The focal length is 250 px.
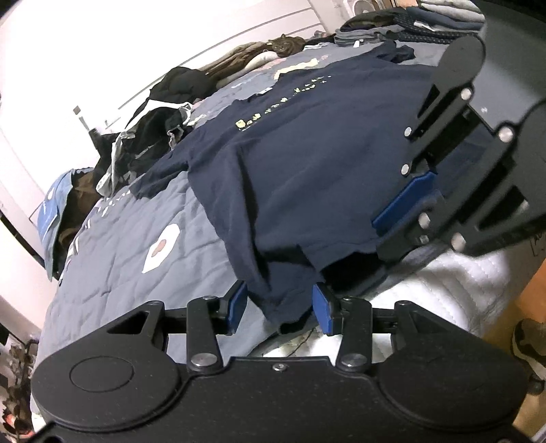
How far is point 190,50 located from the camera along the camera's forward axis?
144.4 cm

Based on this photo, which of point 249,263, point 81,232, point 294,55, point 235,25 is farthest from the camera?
point 235,25

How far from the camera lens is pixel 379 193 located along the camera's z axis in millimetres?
194

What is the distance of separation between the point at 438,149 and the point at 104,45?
2.201m

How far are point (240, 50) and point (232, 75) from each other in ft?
0.706

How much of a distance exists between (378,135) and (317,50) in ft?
3.687

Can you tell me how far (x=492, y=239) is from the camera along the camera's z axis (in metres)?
0.073

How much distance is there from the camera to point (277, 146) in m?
0.330

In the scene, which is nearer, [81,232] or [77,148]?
[81,232]

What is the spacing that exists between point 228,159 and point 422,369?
0.988ft

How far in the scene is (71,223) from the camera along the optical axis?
78.8 cm

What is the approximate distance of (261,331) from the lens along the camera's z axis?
16.6 centimetres

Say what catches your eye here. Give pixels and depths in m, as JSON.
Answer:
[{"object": "navy T-shirt", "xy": [307, 153], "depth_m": 0.283}]

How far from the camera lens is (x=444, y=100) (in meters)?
0.112

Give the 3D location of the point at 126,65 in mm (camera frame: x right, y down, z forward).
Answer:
(-1135, -1173, 1350)

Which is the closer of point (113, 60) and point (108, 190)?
point (108, 190)

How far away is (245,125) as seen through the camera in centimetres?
48.0

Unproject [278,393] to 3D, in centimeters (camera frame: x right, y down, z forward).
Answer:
(0.0, 3.7, 4.6)
